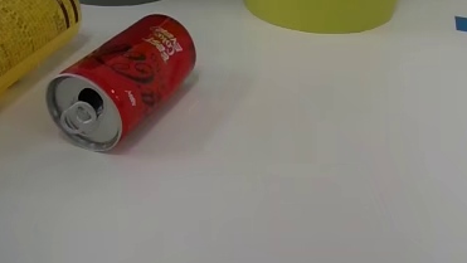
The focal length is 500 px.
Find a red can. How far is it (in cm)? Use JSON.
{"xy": [108, 93], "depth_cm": 27.9}
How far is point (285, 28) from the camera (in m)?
0.471
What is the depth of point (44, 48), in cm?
36.7
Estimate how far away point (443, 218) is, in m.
0.272
